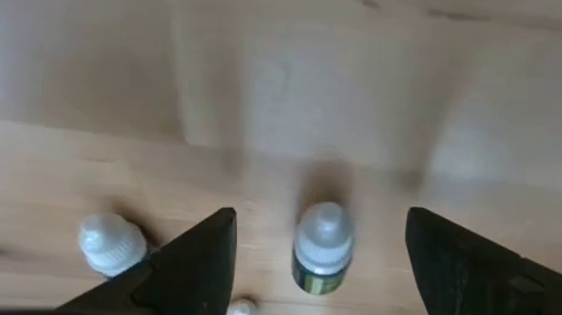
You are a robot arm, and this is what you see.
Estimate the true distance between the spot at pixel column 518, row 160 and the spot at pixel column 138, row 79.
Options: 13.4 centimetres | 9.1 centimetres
9.1 centimetres
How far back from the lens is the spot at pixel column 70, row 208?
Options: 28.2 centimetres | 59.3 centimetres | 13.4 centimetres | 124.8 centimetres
13.4 centimetres
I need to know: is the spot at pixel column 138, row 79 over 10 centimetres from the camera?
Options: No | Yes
No
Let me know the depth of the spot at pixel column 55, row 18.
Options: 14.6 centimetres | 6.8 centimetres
6.8 centimetres
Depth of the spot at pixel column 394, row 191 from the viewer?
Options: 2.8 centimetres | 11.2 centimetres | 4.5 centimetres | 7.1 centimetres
11.2 centimetres
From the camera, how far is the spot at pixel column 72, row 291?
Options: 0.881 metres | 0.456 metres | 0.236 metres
0.236 metres
